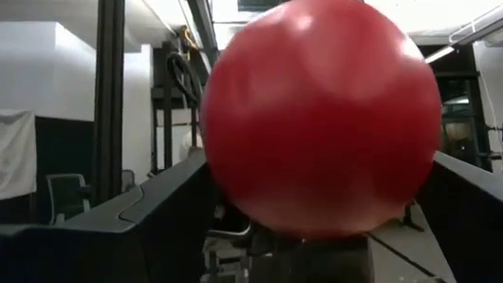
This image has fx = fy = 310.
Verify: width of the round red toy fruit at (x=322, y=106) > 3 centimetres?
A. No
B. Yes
B
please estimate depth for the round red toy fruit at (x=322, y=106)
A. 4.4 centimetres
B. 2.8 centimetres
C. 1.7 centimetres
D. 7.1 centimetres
D
